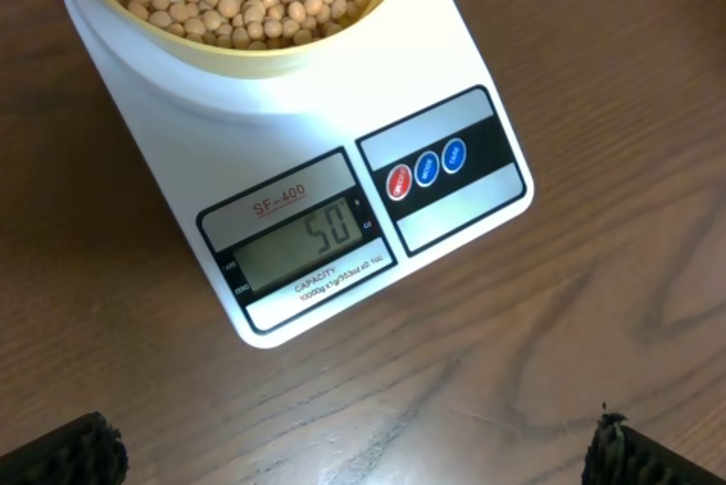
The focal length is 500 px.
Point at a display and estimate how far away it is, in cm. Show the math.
Location: (291, 250)
Edges: (243, 273), (353, 217)
Apparent size = sqrt((353 - 243)**2 + (273 - 217)**2) = 123 px
Actual size ~ 5.1 cm
Depth = focal length * actual size / apparent size = 500 * 5.1 / 123 = 20.7 cm
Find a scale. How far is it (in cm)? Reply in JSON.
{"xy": [338, 169], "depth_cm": 20.7}
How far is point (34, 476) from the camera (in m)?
0.073
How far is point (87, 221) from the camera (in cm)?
20.5
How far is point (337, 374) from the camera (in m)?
0.223
